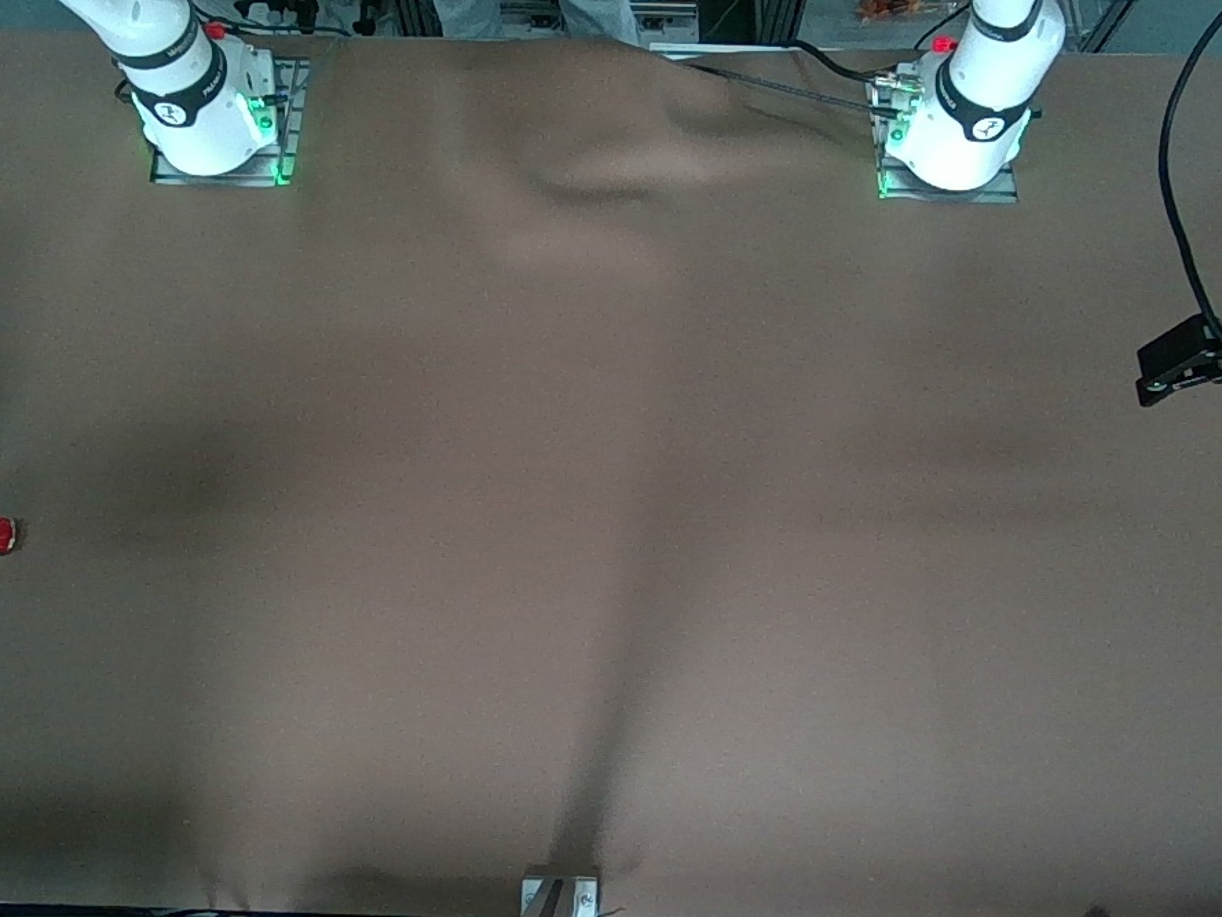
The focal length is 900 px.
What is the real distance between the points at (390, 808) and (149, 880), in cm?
26.3
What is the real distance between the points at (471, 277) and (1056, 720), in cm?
89.8
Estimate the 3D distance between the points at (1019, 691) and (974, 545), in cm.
17.5
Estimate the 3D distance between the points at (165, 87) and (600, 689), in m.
0.912
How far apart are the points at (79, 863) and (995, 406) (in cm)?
119.8
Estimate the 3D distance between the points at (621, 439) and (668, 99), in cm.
50.6
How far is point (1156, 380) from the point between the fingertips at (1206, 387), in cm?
8.4
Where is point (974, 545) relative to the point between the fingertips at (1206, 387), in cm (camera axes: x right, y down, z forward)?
2.1, 14.0, 42.7
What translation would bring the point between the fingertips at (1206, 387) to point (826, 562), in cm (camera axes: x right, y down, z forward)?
-16.0, 15.9, 41.9
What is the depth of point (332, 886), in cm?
96.4
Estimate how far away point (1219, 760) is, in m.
1.009
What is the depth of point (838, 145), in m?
1.262
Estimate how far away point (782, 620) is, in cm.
105.5
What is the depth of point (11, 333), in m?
1.181
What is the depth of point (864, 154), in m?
1.260
